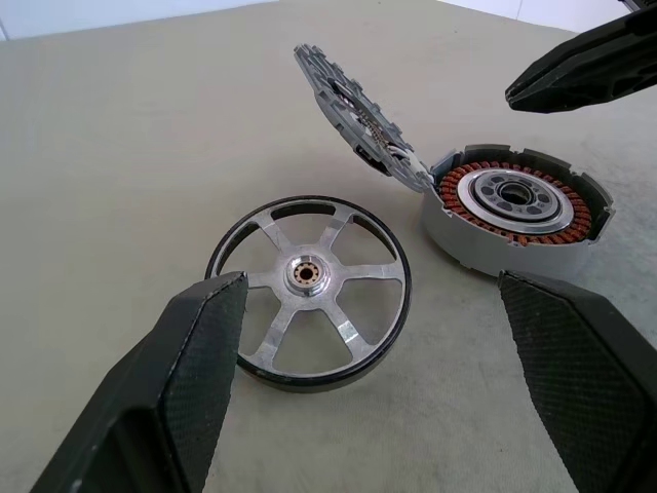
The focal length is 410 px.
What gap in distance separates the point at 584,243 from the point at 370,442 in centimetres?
12.7

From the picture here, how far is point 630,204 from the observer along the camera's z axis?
24.7cm

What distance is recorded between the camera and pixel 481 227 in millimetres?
193

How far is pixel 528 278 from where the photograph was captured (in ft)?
0.299

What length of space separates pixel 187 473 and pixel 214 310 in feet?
0.093

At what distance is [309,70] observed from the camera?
0.177 m

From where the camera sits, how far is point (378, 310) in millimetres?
187

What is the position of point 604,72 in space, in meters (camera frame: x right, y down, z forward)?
(0.122, -0.078, 0.178)

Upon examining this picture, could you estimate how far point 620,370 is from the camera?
0.200 feet

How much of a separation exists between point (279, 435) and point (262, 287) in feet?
0.184

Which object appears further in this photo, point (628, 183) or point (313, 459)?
point (628, 183)

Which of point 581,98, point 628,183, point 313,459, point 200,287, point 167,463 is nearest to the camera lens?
point 167,463

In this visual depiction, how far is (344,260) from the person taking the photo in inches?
8.24

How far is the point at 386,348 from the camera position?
154 millimetres

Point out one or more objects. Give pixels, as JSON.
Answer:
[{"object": "tabletop", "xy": [122, 133]}]

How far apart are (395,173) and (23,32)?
1.666 ft

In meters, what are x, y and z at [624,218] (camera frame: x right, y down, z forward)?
(0.176, -0.017, 0.238)
